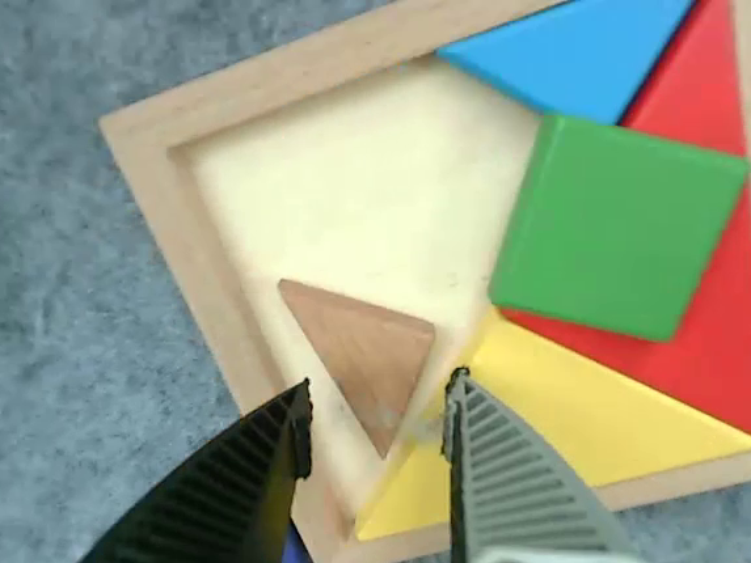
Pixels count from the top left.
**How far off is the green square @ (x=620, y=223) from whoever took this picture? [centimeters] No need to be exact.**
About 11 centimeters.

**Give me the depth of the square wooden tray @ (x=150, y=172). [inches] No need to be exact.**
About 5 inches.

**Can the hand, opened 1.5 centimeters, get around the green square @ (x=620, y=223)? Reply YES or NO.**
NO.

